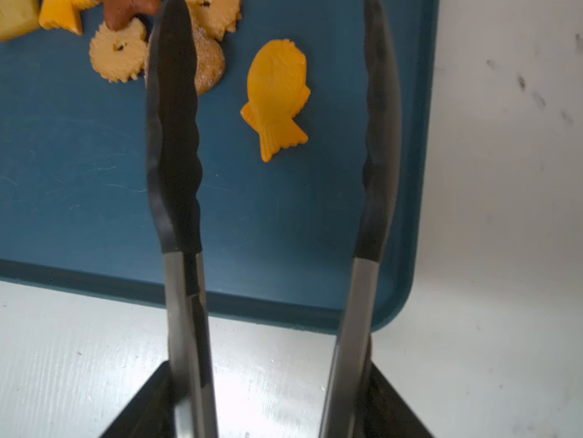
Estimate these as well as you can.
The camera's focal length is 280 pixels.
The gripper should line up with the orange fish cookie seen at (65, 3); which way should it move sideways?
Left

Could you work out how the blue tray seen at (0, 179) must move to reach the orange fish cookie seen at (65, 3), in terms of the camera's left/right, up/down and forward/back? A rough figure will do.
Right 5 cm, up 11 cm and back 1 cm

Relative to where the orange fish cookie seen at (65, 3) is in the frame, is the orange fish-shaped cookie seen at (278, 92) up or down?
Down

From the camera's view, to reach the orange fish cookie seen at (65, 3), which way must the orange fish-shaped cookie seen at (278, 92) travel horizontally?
Left

